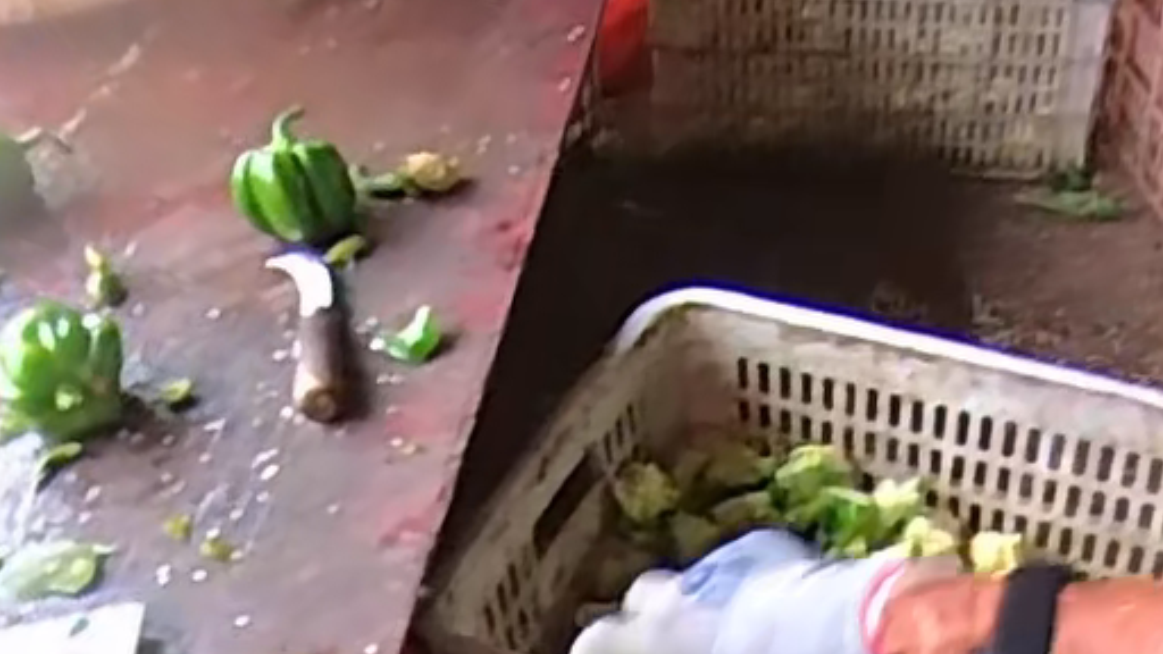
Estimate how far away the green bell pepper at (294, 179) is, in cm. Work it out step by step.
Edge pixels: (253, 147), (346, 239)
Real span ≈ 8.5 cm
Span in the image = √((346 − 253)² + (239 − 147)²) = 131 px
Focal length ≈ 1410 px
Depth = focal length × real span / span in the image = 1410 × 8.5 / 131 = 91.5 cm
